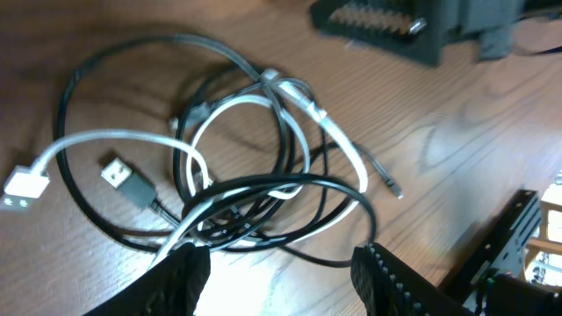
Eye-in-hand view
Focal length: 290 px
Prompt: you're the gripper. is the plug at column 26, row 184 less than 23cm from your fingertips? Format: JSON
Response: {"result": true}

